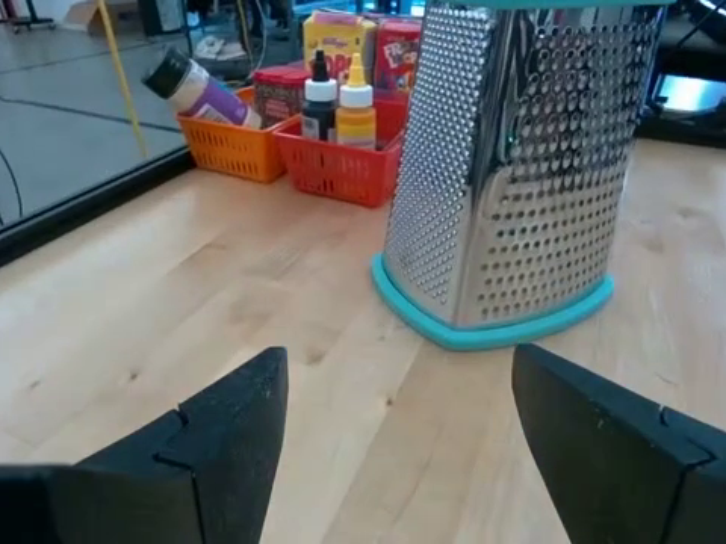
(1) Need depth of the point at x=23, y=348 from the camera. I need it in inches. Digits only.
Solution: 10.9
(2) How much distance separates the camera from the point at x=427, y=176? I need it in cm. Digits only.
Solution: 27.6
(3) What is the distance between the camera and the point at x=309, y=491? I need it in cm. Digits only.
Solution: 20.8
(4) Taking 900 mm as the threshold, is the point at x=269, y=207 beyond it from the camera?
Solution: no
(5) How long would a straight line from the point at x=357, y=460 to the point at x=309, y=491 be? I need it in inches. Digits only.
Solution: 1.0
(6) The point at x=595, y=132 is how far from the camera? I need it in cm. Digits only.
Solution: 25.6
